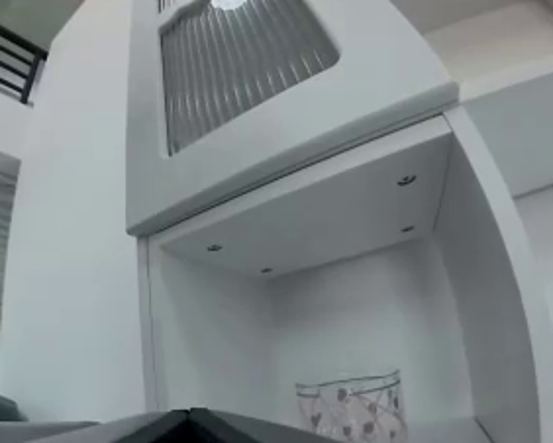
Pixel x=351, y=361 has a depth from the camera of 38.8 cm.
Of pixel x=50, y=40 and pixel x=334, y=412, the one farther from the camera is pixel x=50, y=40.
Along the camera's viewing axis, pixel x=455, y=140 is 19.8 cm out.
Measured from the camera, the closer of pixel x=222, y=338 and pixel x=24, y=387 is pixel x=222, y=338.
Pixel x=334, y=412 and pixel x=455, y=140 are 35.7 cm apart.
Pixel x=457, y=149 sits 20.0 cm from the camera.
